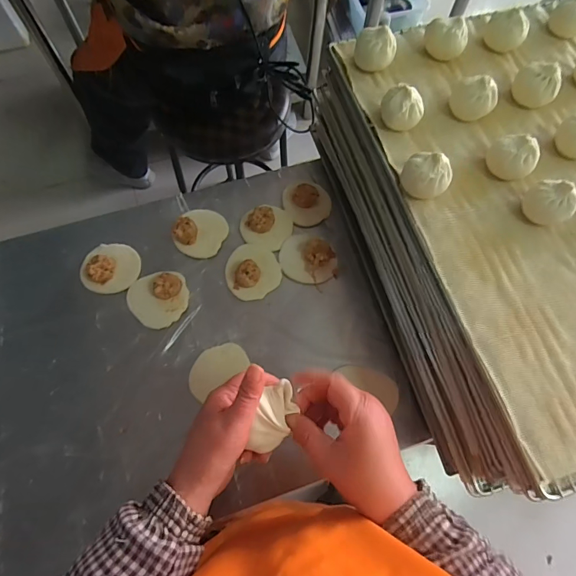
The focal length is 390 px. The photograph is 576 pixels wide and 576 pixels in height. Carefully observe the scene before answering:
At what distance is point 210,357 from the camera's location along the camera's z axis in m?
0.57

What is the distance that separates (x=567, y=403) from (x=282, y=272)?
394 millimetres

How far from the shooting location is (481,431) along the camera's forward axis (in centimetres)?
41.2

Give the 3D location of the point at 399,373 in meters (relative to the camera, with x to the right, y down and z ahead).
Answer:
(0.163, 0.125, 0.575)

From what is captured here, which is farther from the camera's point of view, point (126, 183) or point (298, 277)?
point (126, 183)

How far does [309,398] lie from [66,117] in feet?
5.34

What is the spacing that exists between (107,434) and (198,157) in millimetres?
654

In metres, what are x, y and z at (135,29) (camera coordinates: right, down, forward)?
(-0.275, -0.467, 0.713)

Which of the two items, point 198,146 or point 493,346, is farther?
point 198,146

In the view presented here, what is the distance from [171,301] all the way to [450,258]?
391 mm

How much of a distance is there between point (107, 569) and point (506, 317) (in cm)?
41.5

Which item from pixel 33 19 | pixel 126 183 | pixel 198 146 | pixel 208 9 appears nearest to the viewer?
pixel 208 9

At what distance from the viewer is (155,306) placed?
0.59m

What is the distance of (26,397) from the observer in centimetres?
55.3

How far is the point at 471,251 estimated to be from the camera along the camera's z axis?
1.450 ft

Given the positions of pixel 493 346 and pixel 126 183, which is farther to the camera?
pixel 126 183

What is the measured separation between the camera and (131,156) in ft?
4.62

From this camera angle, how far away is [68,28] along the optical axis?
161.8cm

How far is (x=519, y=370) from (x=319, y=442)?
21.9cm

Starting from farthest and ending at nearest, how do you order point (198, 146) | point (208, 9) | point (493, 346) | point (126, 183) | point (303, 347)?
1. point (126, 183)
2. point (198, 146)
3. point (208, 9)
4. point (303, 347)
5. point (493, 346)

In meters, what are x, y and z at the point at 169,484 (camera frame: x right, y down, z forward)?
(-0.095, 0.158, 0.318)

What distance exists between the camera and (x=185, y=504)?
0.30 meters

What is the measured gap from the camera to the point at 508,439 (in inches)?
15.06
